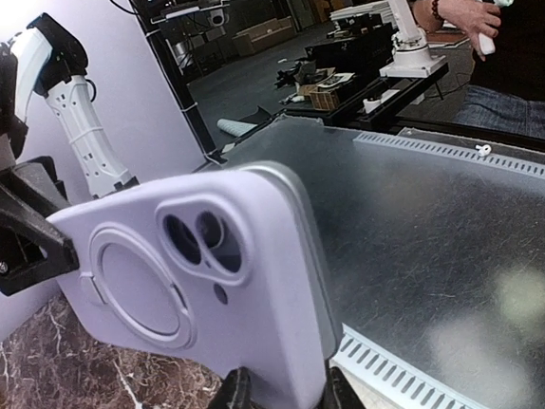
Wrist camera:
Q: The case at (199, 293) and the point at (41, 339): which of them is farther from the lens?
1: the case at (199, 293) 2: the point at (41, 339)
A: 2
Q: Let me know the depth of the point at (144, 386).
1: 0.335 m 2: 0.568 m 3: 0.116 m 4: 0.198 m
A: 1
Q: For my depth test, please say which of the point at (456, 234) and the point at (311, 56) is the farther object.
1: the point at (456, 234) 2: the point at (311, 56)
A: 2
